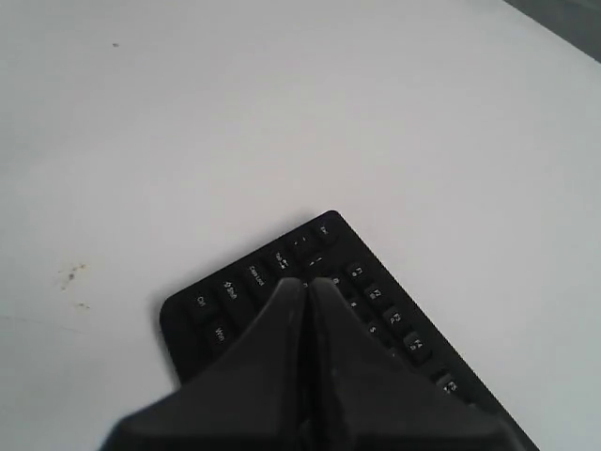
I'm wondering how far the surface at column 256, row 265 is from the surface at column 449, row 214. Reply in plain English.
About 164 millimeters, straight-line.
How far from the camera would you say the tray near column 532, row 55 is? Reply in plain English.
This photo doesn't show any tray.
